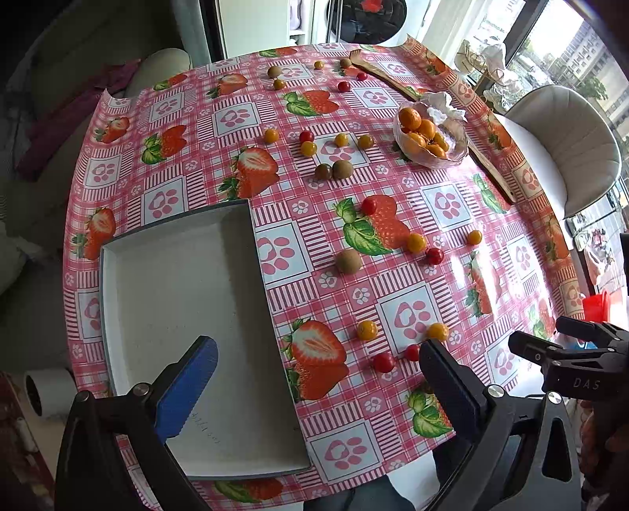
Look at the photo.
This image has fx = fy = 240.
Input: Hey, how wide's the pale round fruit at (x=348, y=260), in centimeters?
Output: Roughly 2.8 centimeters.
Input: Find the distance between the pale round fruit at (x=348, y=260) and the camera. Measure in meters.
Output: Roughly 0.262 meters.
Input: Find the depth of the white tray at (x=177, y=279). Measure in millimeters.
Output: Roughly 250 millimeters.
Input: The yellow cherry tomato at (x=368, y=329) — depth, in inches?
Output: Roughly 9.5 inches.
